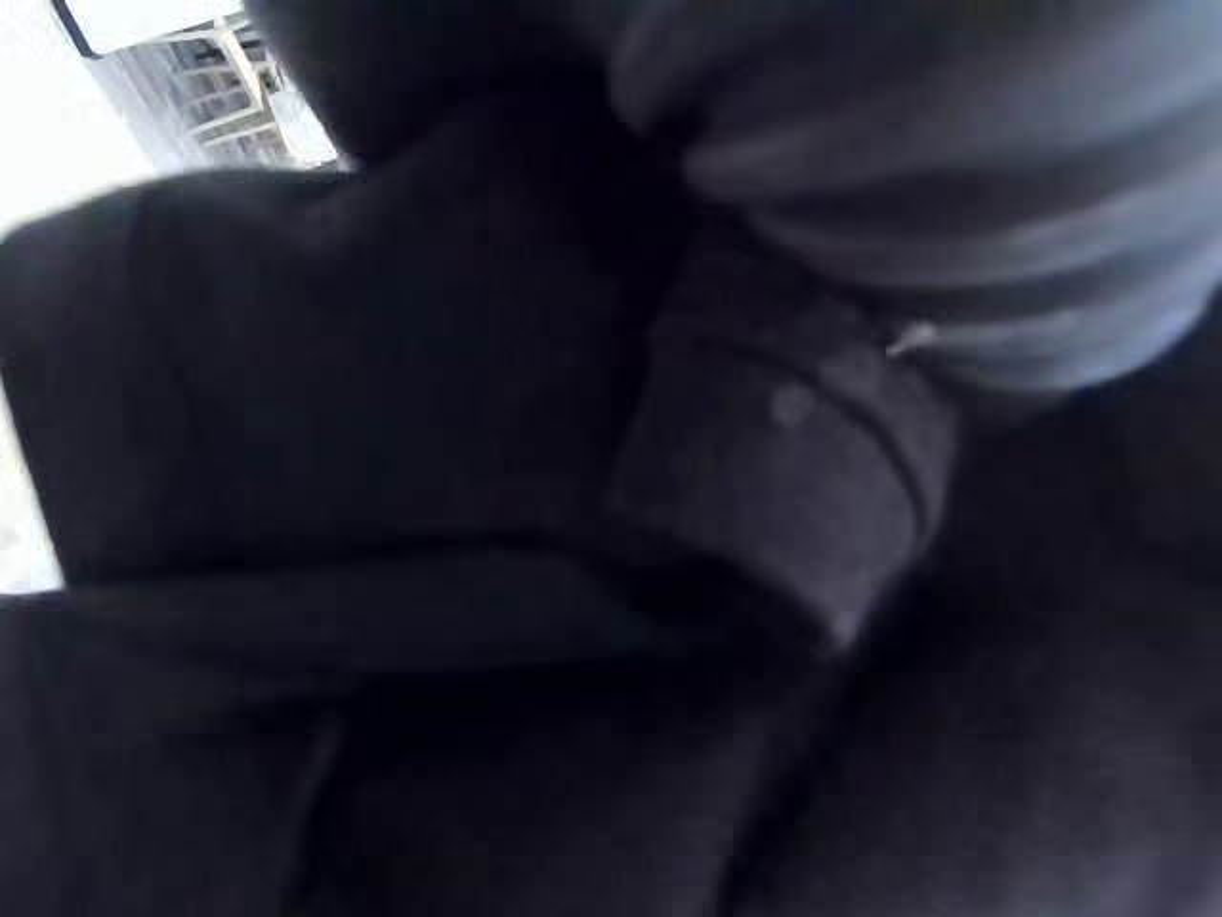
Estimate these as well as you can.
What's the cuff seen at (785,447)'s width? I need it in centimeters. I'd put it at 4.2cm.
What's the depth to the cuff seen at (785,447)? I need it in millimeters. It's 72mm away.
